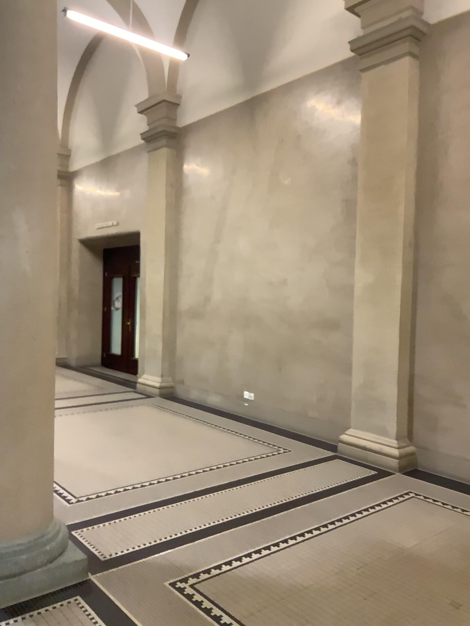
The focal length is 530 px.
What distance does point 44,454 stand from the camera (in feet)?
9.62

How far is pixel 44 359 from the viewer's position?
2895 millimetres

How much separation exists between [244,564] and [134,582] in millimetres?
649

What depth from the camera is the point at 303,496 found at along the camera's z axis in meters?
4.20

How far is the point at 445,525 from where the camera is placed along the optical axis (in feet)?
12.3

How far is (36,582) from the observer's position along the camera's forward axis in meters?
2.79

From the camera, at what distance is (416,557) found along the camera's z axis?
3.26 meters

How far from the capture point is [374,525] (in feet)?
12.1

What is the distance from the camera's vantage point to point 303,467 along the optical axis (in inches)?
195

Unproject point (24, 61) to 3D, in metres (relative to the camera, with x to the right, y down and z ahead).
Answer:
(-1.10, -1.29, 2.76)

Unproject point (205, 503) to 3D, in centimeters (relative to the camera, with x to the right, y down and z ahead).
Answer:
(-22, 150, 400)

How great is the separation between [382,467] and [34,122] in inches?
163

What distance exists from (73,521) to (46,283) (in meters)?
1.78

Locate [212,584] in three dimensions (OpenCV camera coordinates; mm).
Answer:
(-117, 1542, 2912)

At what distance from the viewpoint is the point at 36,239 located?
2.82 m

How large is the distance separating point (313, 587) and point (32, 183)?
2.68 metres
